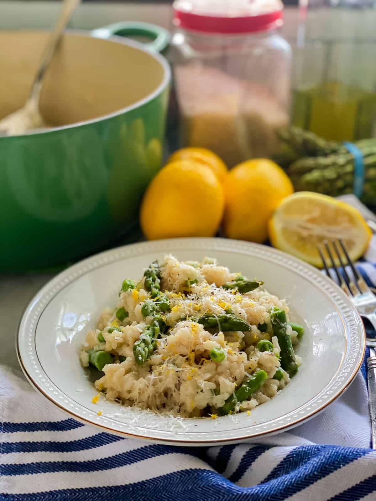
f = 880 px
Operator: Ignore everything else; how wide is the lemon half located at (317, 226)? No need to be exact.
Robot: 6 centimeters
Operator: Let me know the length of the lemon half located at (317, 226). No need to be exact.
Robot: 8 centimeters
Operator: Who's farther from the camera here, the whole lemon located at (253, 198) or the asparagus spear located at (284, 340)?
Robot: The whole lemon
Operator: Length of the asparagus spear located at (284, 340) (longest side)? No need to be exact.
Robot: 4 centimeters
